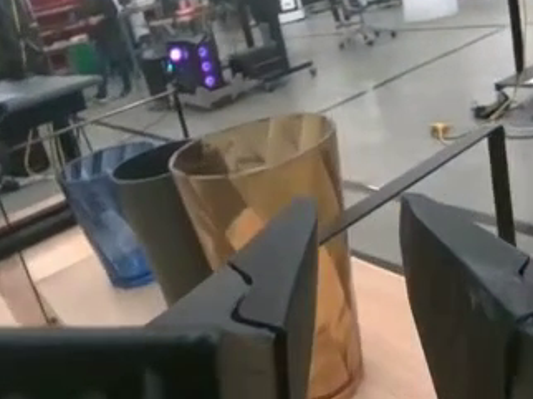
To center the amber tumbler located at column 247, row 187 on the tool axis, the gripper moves 3.9 cm left and 6.4 cm down.
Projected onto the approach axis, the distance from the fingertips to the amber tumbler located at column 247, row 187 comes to 13.3 cm.
